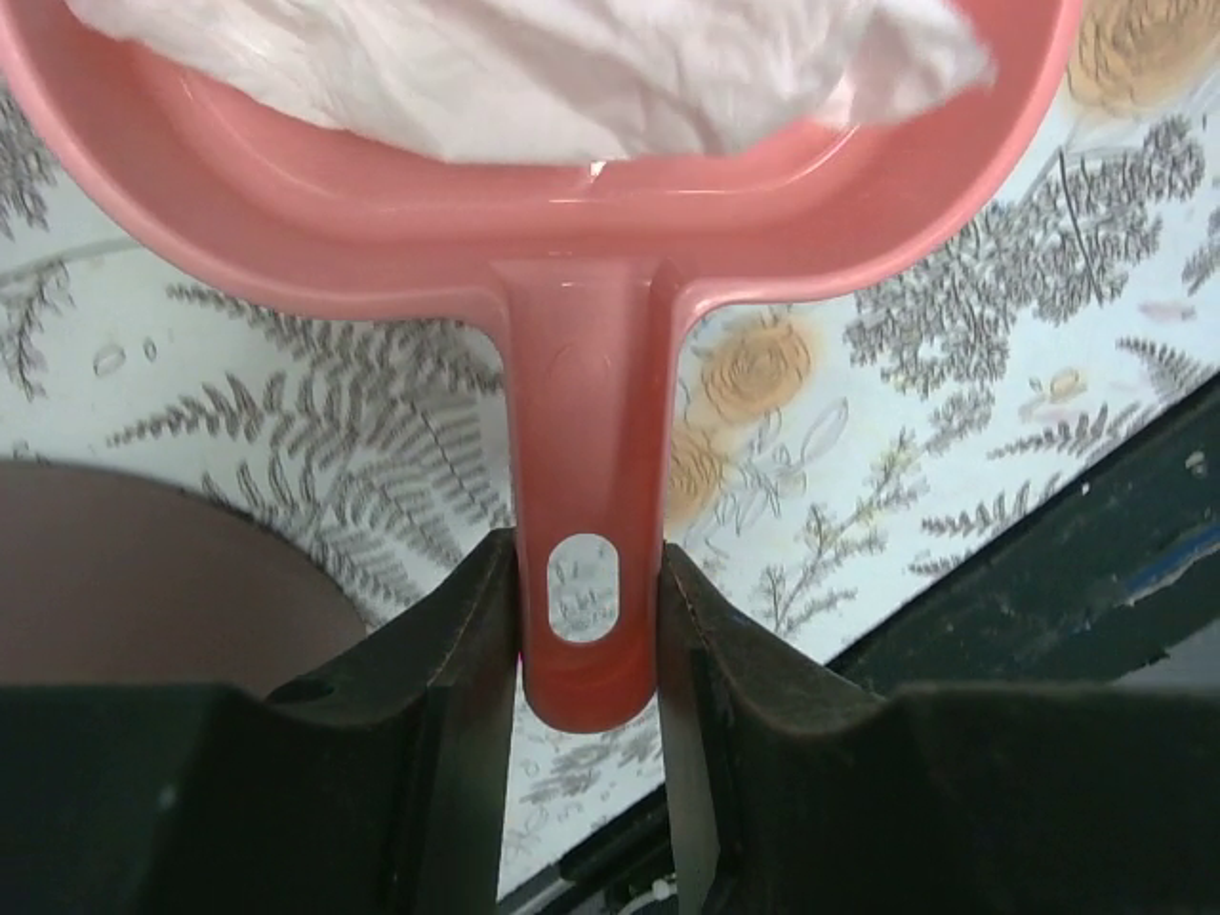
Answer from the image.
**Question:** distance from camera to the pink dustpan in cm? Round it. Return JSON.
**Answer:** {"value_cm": 11}

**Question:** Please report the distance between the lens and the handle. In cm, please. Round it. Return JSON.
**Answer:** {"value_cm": 11}

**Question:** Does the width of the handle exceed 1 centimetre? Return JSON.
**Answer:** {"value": true}

